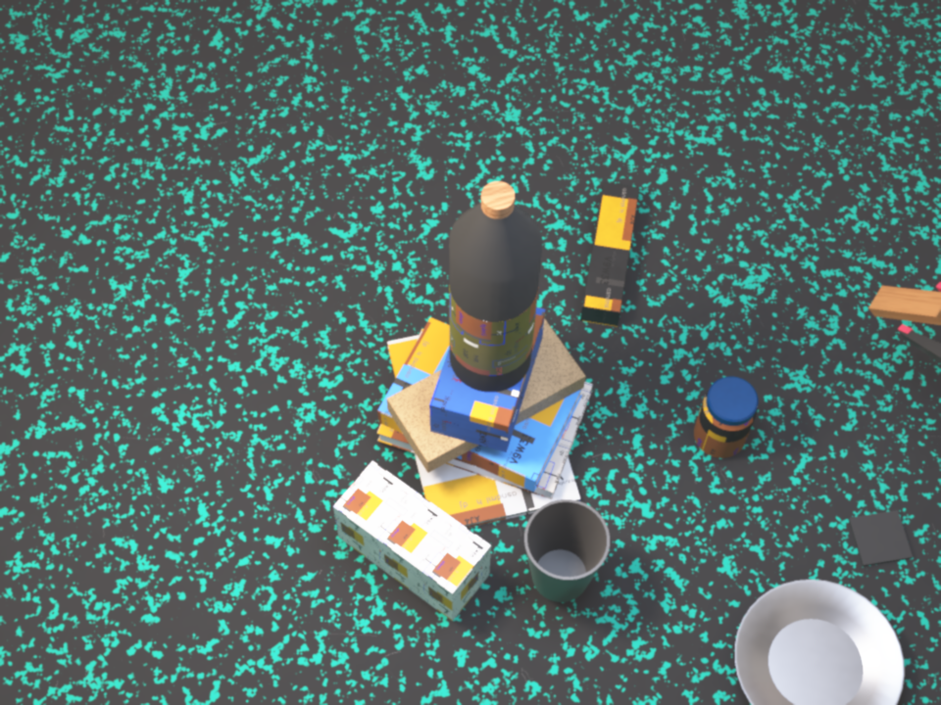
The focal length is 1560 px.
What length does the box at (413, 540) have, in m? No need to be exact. 0.2 meters.
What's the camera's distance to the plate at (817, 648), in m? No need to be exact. 1.7 meters.
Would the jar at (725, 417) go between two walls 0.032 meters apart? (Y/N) N.
